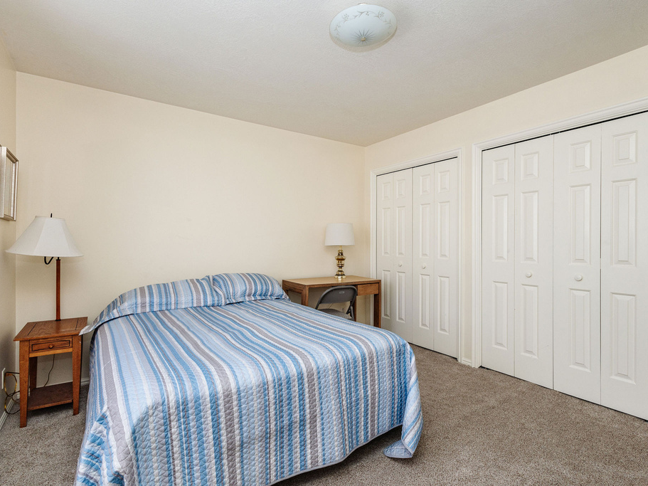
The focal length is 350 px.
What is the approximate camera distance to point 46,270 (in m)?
2.71

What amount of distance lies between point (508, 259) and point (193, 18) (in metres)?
2.86

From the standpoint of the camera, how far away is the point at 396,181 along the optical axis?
13.3 feet

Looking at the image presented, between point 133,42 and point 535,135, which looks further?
point 535,135

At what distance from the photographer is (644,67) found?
2.14 m

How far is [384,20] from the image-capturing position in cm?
181

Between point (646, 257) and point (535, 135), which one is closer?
point (646, 257)

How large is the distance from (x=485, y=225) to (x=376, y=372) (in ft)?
6.37

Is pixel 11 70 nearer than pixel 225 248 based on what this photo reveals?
Yes

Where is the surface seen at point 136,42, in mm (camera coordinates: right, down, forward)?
(-1158, -1240, 2185)

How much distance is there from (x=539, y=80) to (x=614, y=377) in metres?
2.18

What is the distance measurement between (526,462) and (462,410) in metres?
0.57

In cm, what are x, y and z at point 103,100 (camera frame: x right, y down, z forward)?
(-180, -116, 290)

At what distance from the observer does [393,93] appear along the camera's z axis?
9.41 feet

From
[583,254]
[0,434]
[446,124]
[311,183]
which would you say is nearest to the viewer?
[0,434]

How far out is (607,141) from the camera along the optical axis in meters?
2.35

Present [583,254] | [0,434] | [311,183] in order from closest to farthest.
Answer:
1. [0,434]
2. [583,254]
3. [311,183]

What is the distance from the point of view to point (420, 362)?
3284mm

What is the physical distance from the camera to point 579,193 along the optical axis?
8.16ft

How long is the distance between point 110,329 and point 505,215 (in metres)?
3.09

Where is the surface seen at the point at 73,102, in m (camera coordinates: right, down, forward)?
(-1.96, -1.10, 2.79)

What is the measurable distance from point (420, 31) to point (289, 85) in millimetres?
1104

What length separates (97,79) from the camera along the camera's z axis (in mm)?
2701
